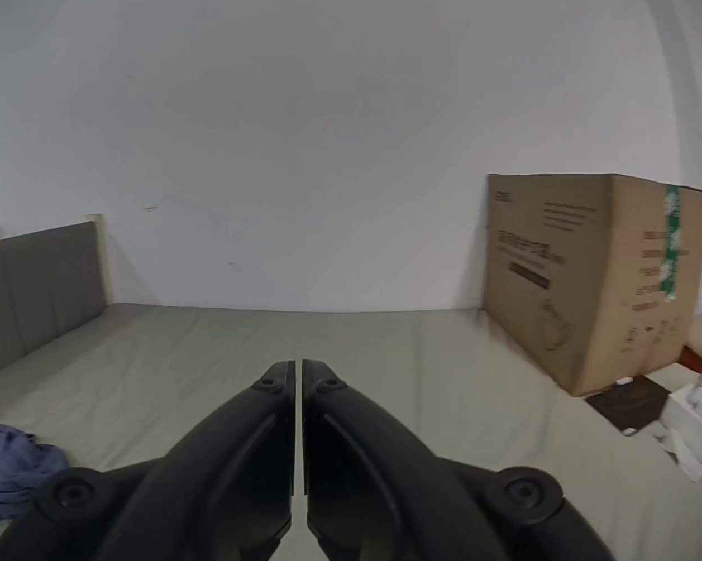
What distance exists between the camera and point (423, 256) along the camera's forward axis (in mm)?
1123

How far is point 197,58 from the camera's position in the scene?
0.846 m

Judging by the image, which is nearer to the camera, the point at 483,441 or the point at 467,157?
the point at 483,441

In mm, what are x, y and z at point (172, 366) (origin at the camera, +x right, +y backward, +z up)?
(-443, -711, -235)

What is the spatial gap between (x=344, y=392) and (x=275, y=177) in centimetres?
101.9

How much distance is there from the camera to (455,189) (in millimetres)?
1061

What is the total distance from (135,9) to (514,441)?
5.931 ft

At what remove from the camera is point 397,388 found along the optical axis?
2.304 ft

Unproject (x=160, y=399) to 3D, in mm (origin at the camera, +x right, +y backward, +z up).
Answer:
(-398, -580, -277)

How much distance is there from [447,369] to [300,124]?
0.865 meters

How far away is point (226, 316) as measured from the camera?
41.05 inches

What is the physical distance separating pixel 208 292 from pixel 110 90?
921 mm

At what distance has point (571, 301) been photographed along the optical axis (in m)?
0.661

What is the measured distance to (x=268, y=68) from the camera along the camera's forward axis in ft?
2.907

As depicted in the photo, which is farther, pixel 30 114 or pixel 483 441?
pixel 30 114

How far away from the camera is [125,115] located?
87.7 cm

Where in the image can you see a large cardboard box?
(597,275)
